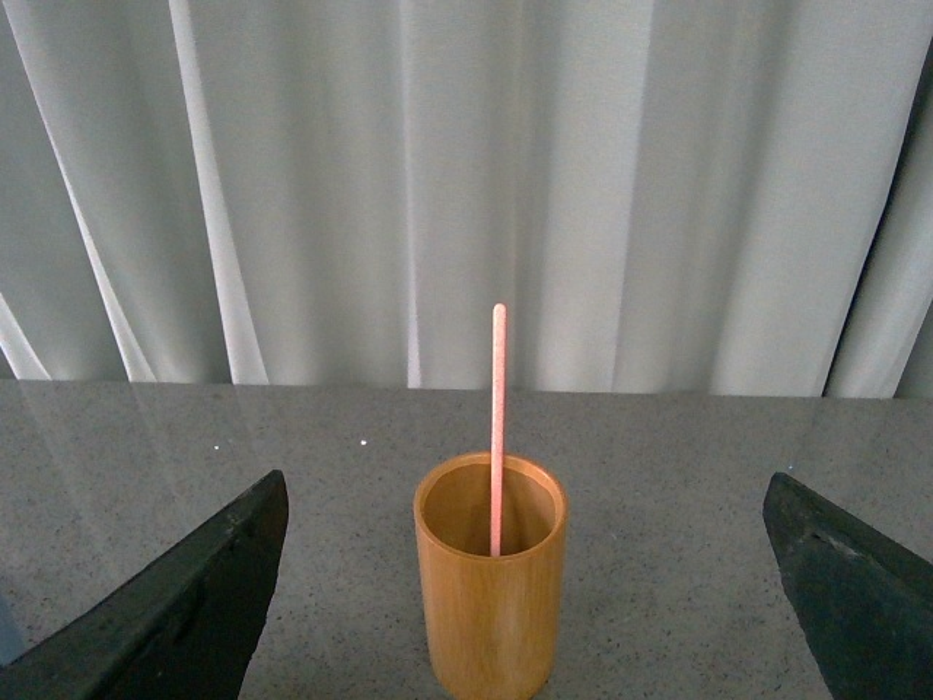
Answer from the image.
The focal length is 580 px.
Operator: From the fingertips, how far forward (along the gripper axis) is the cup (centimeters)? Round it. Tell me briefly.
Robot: Still 12 cm.
